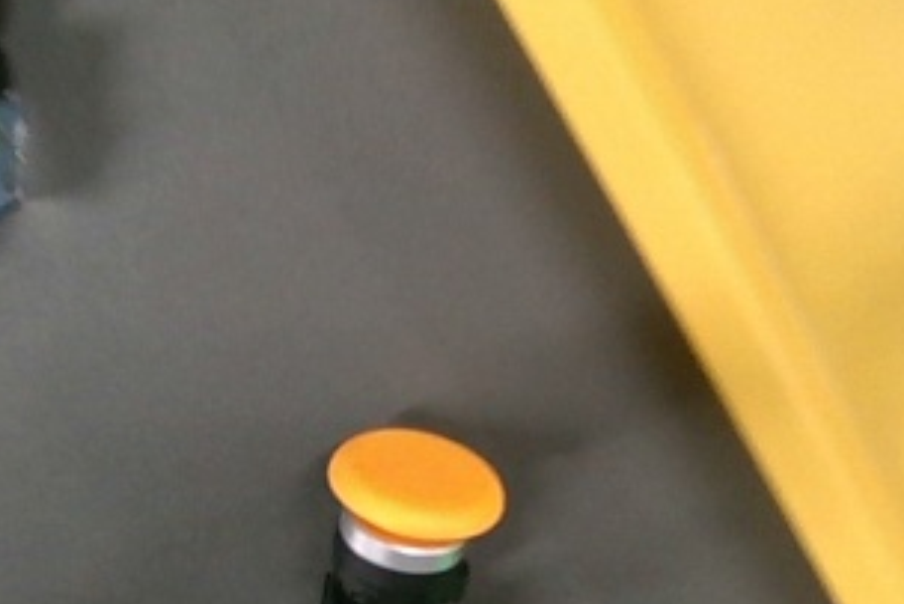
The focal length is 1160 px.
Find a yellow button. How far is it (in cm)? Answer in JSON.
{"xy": [417, 486], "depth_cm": 25.0}
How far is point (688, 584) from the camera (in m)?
0.290
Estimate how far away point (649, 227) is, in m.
0.231
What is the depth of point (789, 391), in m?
0.243
